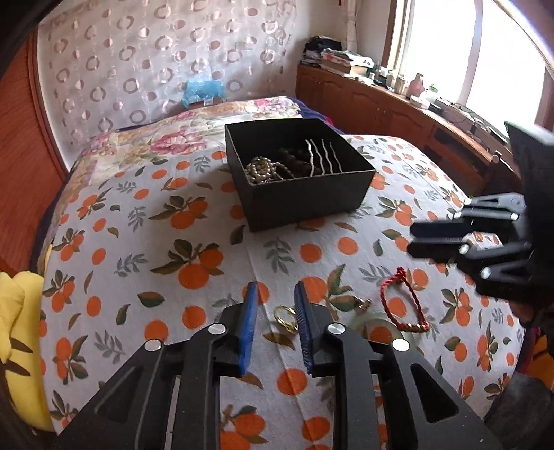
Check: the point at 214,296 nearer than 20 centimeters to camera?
yes
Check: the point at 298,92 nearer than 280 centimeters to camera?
yes
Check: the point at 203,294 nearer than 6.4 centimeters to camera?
no
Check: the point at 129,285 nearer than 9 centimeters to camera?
no
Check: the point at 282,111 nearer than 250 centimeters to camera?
yes
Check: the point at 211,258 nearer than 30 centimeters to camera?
yes
